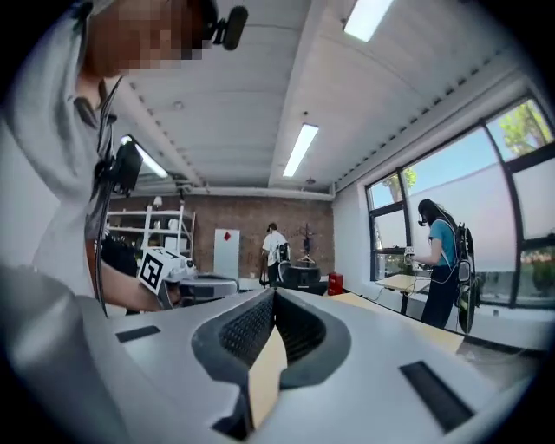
range offset pixel [242, 209] behind pixel [314, 132]	2.00 m
range offset pixel [342, 268] behind pixel [355, 291]	0.58 m
pixel [305, 207] camera range	3.62 m
depth at pixel [257, 261]	3.24 m
